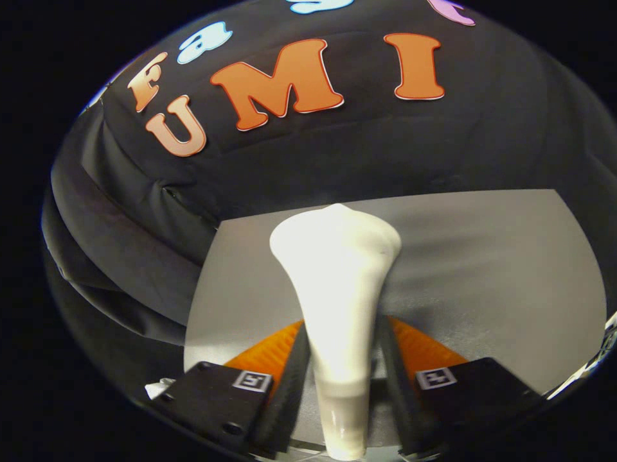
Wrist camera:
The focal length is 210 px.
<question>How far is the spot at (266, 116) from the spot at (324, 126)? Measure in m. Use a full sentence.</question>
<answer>The spot at (266, 116) and the spot at (324, 126) are 0.225 m apart.</answer>
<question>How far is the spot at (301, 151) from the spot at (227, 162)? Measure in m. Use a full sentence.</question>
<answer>The spot at (301, 151) and the spot at (227, 162) are 0.345 m apart.</answer>
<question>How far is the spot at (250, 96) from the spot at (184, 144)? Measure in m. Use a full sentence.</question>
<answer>The spot at (250, 96) and the spot at (184, 144) are 0.406 m apart.</answer>
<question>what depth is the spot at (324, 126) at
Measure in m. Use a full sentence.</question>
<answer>The photo places the spot at (324, 126) at a depth of 0.670 m.</answer>
